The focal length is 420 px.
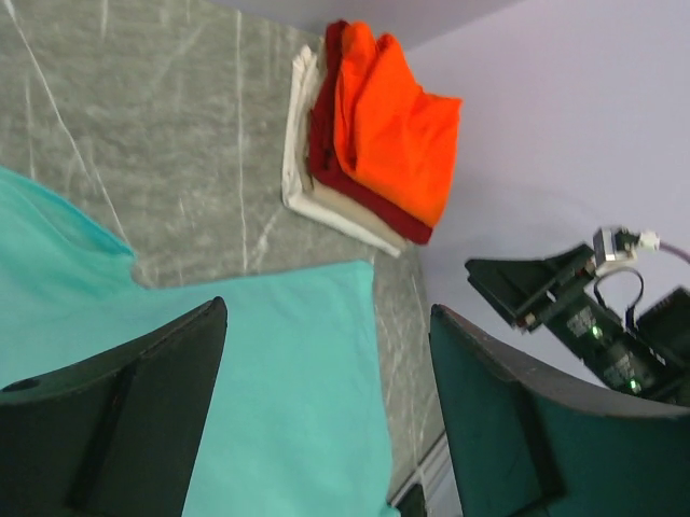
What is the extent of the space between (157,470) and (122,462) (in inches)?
0.71

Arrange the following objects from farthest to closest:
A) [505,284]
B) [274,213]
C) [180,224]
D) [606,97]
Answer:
[606,97]
[274,213]
[505,284]
[180,224]

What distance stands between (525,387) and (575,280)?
0.40 meters

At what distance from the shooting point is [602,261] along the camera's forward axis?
45.2 centimetres

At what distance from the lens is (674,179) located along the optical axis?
0.57 meters

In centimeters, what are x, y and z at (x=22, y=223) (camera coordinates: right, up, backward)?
(-23.6, 2.8, -30.7)

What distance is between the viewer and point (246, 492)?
44.2 cm

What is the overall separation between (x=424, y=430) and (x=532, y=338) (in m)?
0.25

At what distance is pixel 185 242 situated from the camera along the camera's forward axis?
1.350ft

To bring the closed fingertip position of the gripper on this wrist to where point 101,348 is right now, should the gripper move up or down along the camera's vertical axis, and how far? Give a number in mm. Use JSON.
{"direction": "down", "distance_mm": 53}

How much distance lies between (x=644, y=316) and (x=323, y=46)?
18.81 inches

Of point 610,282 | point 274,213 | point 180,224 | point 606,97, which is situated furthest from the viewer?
point 610,282

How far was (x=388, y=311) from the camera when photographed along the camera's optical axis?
69.0 centimetres

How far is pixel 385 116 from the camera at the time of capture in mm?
534

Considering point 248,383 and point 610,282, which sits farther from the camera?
point 610,282

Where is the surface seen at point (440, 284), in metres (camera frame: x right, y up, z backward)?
(0.187, -0.046, -0.813)

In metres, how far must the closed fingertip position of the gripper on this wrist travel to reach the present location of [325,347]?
0.42

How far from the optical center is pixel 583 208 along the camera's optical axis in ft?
2.11

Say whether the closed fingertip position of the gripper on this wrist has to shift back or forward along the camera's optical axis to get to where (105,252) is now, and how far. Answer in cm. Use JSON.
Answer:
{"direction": "forward", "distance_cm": 19.2}

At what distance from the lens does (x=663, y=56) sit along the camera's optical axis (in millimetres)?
551

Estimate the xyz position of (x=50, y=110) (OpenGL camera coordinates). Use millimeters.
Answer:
(-230, 119, -328)

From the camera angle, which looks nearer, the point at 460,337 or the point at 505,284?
the point at 460,337

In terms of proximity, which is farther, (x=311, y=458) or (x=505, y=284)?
(x=311, y=458)

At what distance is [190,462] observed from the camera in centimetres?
11.8

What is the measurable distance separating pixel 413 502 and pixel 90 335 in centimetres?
58.3

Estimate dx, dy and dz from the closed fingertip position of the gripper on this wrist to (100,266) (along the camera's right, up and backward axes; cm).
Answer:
(-19.4, 1.3, -19.6)

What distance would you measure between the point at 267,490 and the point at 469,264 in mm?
336
